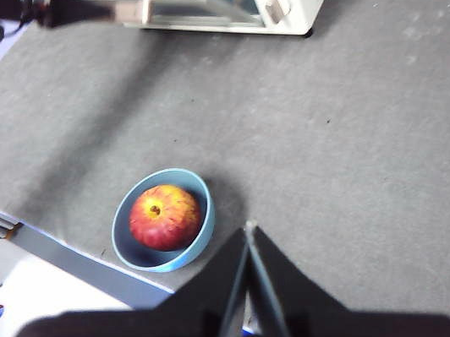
Measure the width of the apple from the image. Answer: 7.6 cm.
Estimate, in the real 3D scene, the distance from the apple at 165,214 to the blue bowl at 137,256. Answer: 6.2 cm.
